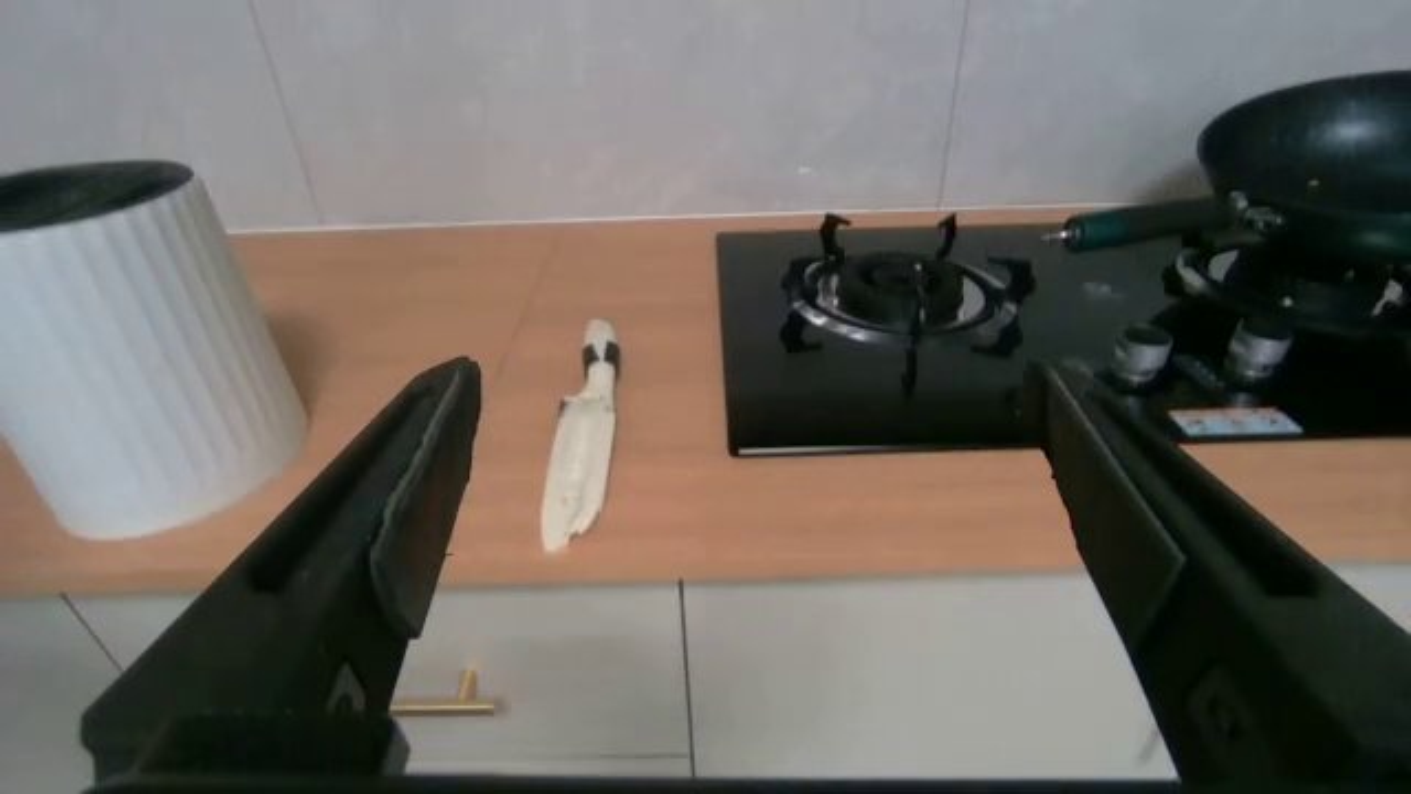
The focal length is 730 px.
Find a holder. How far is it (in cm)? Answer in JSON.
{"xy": [135, 342], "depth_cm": 40.5}
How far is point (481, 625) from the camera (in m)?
0.48
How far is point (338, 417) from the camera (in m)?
0.55
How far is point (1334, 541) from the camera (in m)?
0.44
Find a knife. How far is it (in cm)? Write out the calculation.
Position in the image: (583, 431)
Edges: (555, 433), (612, 442)
Apparent size = sqrt((612 - 555)^2 + (442 - 433)^2) = 58 px
Physical size ≈ 4.0 cm
Distance from the camera = focal length * physical size / apparent size = 730 * 4.0 / 58 = 50.3 cm
